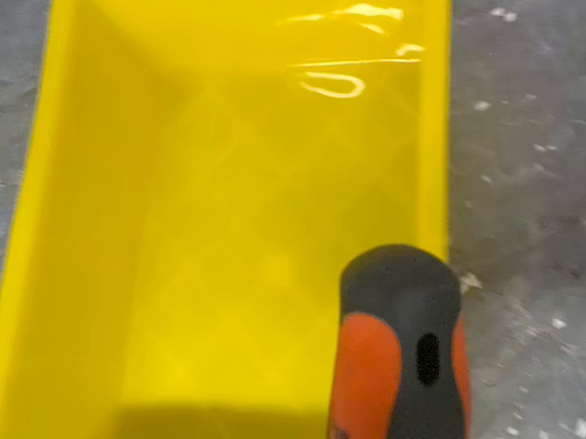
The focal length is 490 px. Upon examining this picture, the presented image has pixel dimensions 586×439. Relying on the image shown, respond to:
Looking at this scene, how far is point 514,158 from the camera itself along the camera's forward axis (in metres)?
0.238

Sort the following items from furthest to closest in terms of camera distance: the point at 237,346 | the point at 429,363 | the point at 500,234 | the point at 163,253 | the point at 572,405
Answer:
the point at 163,253 > the point at 237,346 > the point at 500,234 > the point at 572,405 > the point at 429,363

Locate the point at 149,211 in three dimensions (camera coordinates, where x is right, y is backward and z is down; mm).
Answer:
(-71, -286, -3)

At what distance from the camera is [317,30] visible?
0.247m

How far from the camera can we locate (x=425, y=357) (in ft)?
0.261

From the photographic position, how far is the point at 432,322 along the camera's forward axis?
0.077 meters

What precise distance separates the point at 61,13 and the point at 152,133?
0.064m

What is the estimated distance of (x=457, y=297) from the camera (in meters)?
0.082

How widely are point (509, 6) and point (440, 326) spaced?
0.798 ft

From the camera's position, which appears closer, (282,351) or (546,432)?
(546,432)

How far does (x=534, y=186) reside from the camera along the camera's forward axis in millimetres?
232

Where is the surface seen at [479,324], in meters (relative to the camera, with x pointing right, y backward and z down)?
(0.091, -0.226, 0.049)

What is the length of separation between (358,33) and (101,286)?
0.167 m

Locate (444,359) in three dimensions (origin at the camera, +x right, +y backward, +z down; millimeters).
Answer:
(25, -78, 22)

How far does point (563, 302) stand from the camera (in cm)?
21.5

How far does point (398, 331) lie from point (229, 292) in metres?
0.197

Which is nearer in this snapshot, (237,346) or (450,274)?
(450,274)

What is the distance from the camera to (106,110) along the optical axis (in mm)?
257

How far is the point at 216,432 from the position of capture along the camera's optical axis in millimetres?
253

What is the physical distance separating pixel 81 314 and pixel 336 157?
136mm

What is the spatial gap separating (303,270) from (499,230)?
4.03 inches

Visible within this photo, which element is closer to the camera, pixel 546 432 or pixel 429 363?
pixel 429 363

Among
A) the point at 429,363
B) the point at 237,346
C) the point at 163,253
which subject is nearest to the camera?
the point at 429,363
